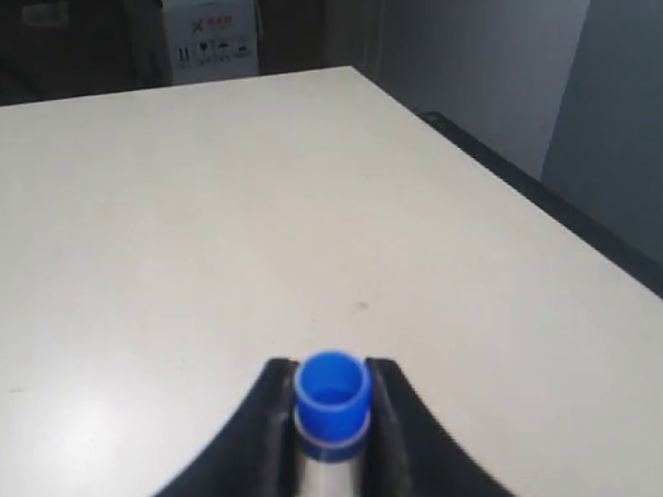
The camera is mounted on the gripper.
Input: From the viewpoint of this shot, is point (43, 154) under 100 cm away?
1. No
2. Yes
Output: 2
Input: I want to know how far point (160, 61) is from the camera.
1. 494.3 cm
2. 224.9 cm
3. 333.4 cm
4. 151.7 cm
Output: 4
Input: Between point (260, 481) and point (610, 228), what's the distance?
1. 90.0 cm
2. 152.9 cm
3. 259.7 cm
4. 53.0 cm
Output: 1
